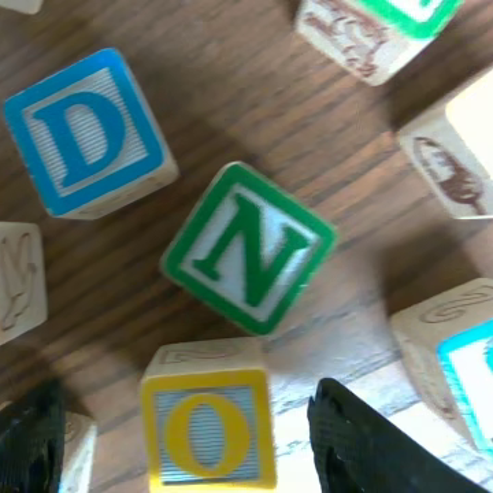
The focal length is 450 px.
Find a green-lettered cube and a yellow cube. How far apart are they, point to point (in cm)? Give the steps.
Green-lettered cube: at (252, 245), depth: about 9.8 cm
Yellow cube: at (206, 412), depth: about 9.9 cm
Difference across the image: about 3.9 cm
Depth difference = 9.9 - 9.8 = 0.1 cm
Straight-line distance = sqrt(difference across the image^2 + depth difference^2) = sqrt(3.9^2 + 0.1^2) = 3.9 cm
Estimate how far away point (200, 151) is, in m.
0.128
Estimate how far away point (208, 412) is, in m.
0.099
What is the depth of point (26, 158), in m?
0.101
